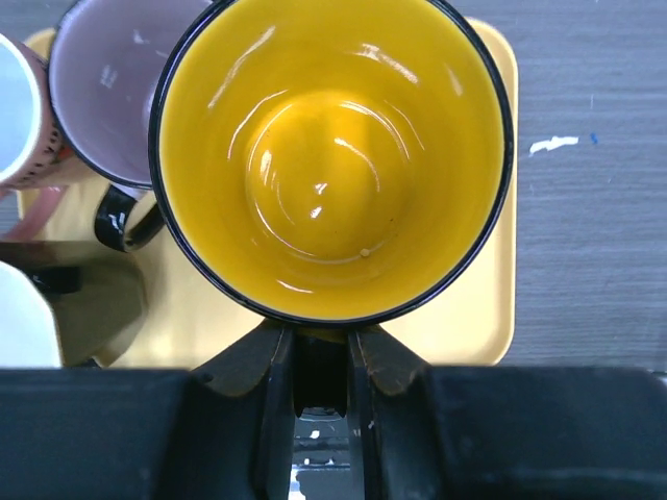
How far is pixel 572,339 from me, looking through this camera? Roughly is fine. Maybe 11 inches.
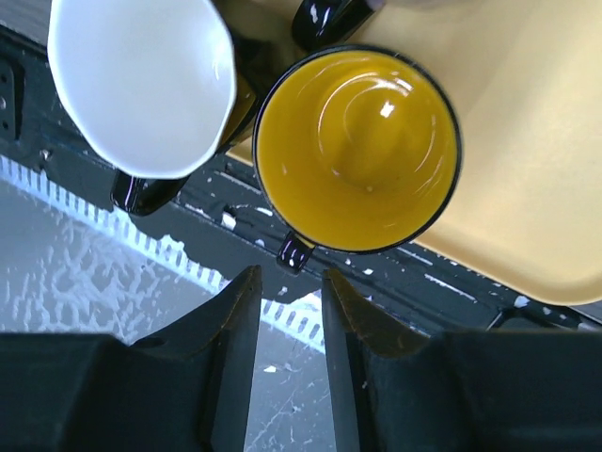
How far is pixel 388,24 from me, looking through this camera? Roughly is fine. Maybe 8 inches.
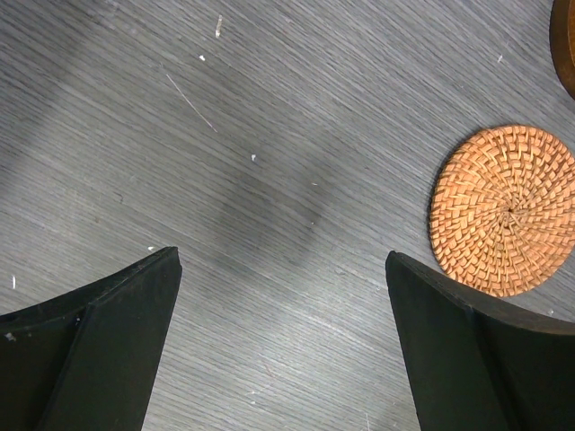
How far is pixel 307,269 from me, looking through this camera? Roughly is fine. Maybe 8 inches.
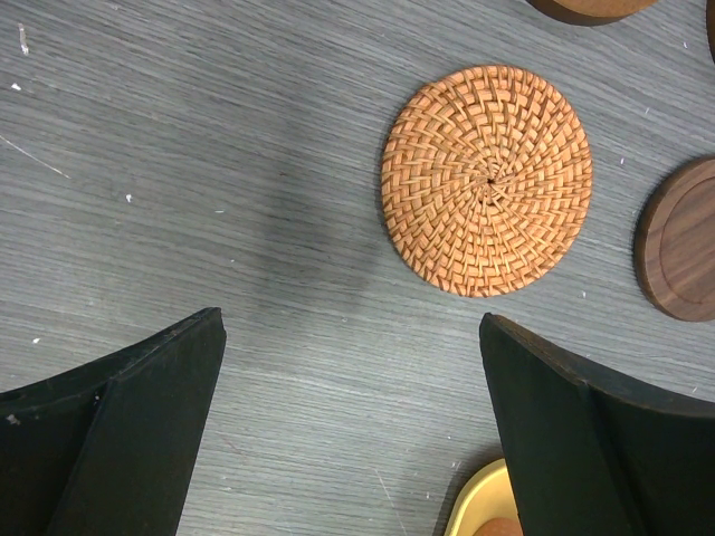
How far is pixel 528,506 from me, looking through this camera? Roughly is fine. Maybe 4 inches.
